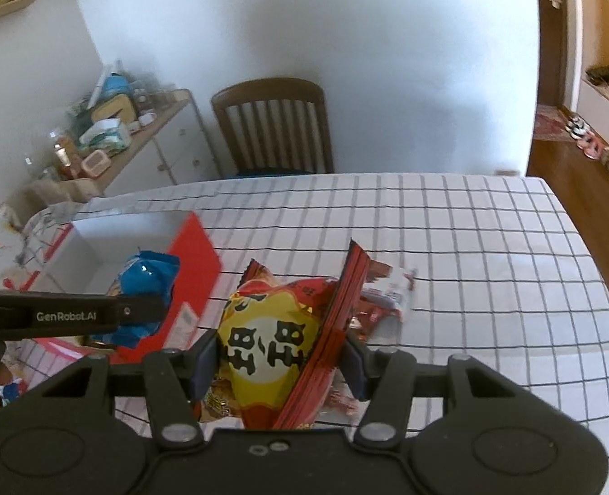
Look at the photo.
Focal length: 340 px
Q: Which one is deeper in the image, pixel (225, 445) or pixel (387, 162)? Tell me briefly.
A: Pixel (387, 162), by depth.
Q: For this image, determine the depth of pixel (508, 211). Answer in a sentence.
A: It's about 44.3 cm away.
Q: How much is the distance from pixel (508, 211) to pixel (387, 162)? Answer in a sentence.
A: My estimate is 82.8 cm.
Q: What is the distance between the camera and pixel (429, 42)? Tell me briefly.
A: Close to 86.9 cm.
Q: I need to know: is pixel (179, 22) nearer the camera than pixel (533, 260) is? Yes or no?
A: No.
